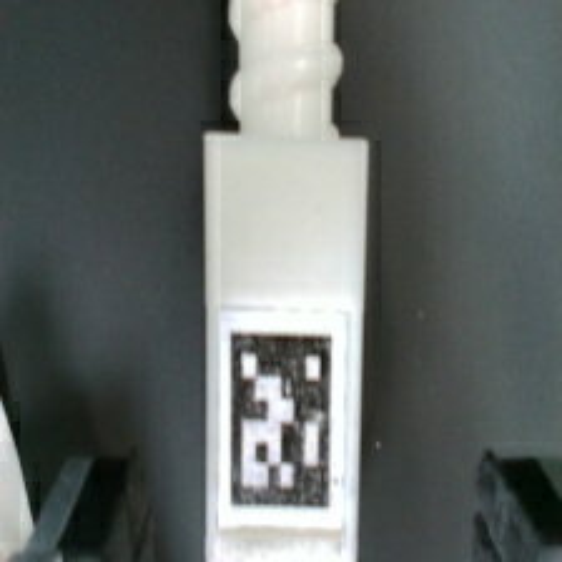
distance from camera to the spot at pixel (540, 144) - 104 millimetres
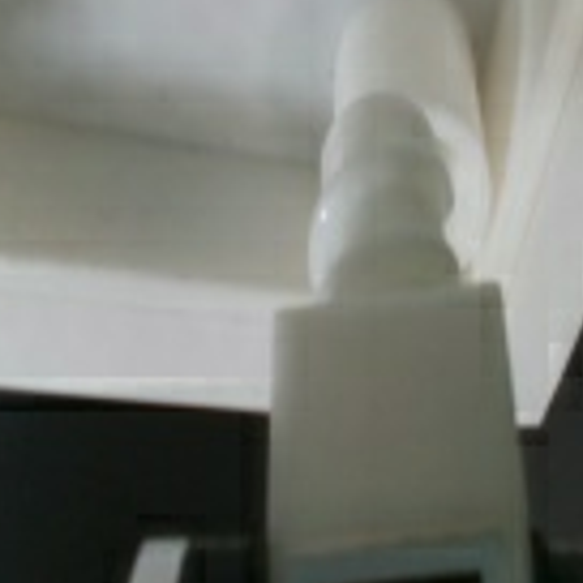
distance from camera to the spot at pixel (147, 216) - 154 millimetres
